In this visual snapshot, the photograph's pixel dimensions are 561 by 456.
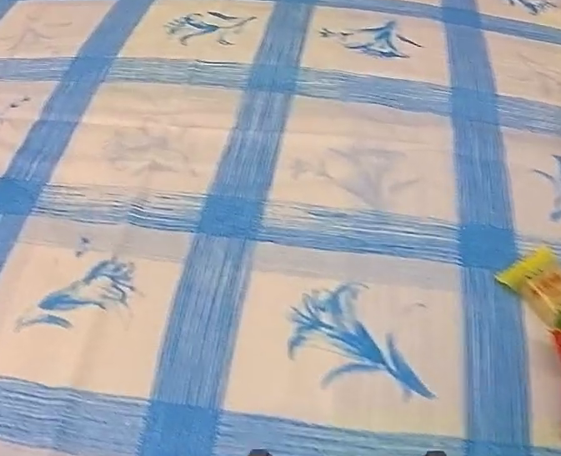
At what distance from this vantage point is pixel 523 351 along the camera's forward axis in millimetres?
244

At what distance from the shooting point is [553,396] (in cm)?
22.9

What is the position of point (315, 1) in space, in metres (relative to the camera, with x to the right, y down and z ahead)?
(0.022, -0.165, 0.432)

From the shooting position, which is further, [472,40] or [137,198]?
[472,40]

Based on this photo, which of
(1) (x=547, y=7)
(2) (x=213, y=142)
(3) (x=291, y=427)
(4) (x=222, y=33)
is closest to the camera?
(3) (x=291, y=427)

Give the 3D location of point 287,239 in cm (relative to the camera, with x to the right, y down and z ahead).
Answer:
(0.3, 0.5, 28.4)

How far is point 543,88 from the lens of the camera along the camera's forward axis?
0.370 meters

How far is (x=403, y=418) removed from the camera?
0.225m

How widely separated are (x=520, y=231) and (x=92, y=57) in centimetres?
28.2

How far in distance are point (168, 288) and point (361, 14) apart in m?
0.256

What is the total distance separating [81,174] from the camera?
0.313 m

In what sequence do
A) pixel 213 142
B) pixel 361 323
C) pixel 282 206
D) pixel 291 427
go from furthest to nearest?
pixel 213 142, pixel 282 206, pixel 361 323, pixel 291 427

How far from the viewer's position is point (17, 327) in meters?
0.252

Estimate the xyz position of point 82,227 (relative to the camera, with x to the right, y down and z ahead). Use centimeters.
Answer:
(-9.5, -0.2, 28.9)

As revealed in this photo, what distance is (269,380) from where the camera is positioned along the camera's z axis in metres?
0.236

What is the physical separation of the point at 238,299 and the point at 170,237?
0.048 metres

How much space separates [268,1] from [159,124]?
6.01 inches

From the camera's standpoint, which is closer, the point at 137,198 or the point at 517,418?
the point at 517,418

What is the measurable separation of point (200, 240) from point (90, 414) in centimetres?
9.4

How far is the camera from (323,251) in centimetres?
27.9

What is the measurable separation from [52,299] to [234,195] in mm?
99

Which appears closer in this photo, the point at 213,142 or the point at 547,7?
the point at 213,142

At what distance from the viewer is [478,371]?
0.238 metres
